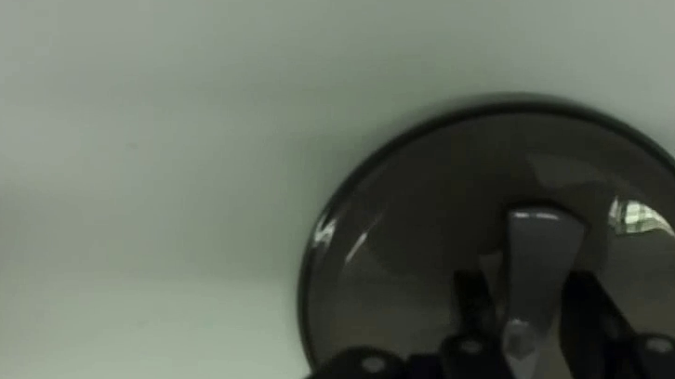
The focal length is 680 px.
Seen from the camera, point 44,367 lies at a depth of 20.0 centimeters.
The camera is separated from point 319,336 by 18.5 centimeters.
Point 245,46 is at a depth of 16.9 centimeters.
